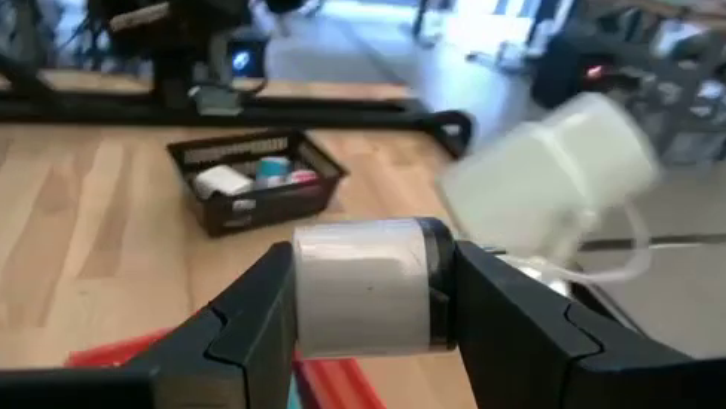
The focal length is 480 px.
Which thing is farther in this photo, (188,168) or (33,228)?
(188,168)

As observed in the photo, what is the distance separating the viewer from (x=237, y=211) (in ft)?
1.47

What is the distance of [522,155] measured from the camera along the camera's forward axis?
39.4 cm

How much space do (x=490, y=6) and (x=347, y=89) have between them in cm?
425.5

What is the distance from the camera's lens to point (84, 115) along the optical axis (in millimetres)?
574

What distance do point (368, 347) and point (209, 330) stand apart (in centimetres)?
4.6

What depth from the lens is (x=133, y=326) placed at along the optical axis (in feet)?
1.16

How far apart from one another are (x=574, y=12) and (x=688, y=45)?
33.73 inches

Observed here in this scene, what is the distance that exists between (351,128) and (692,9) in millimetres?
2768

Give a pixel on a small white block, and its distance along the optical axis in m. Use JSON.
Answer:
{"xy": [363, 287], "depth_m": 0.101}

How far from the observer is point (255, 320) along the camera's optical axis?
70mm

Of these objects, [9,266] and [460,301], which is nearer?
[460,301]

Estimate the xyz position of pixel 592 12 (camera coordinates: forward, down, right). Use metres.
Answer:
(3.420, -1.354, 1.617)

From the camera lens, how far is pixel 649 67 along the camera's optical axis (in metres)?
2.99

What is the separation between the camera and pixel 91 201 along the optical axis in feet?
1.51

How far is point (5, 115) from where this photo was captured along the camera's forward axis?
54.7cm

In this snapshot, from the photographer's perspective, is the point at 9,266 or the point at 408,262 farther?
the point at 9,266

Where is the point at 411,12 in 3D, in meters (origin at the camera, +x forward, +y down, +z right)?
(4.476, -1.797, 0.448)
